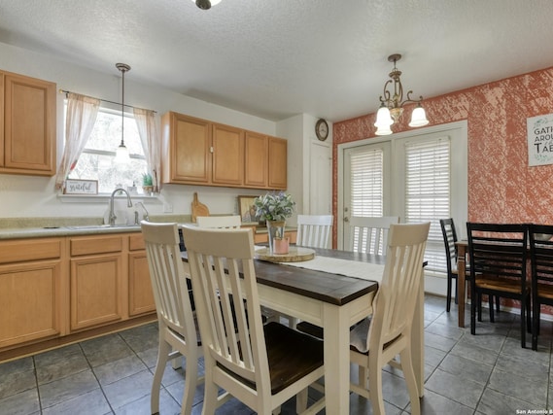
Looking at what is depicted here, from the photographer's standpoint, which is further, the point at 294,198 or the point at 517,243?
the point at 294,198

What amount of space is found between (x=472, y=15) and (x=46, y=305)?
384 centimetres

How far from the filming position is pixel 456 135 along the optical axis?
3305 millimetres

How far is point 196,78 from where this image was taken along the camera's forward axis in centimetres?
312

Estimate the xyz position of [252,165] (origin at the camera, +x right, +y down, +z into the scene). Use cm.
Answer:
(-33, -58, 398)

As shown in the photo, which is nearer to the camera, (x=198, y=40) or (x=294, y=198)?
(x=198, y=40)

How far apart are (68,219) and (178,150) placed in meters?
1.25

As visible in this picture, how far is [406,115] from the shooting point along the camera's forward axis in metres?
3.71

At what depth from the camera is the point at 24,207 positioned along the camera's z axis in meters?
2.67

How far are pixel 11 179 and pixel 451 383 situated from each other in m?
3.78

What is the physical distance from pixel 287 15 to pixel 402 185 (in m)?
2.60

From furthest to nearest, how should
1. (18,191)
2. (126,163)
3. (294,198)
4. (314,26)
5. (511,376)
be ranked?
1. (294,198)
2. (126,163)
3. (18,191)
4. (314,26)
5. (511,376)

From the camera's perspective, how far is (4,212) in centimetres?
258

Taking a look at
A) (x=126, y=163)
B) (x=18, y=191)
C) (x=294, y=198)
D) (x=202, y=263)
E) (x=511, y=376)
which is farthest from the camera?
(x=294, y=198)

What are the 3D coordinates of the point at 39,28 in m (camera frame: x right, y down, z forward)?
(-1.85, -1.40, 2.32)

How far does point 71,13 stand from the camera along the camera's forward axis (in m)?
2.11

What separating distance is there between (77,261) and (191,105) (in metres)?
2.23

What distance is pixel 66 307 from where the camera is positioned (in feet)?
7.69

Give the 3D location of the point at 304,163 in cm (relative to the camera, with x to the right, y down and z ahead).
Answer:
(42, -65, 419)

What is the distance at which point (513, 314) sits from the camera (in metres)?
2.80

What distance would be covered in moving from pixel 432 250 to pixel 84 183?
4046mm

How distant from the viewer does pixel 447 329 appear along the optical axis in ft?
8.20

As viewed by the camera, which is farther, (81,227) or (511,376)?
(81,227)
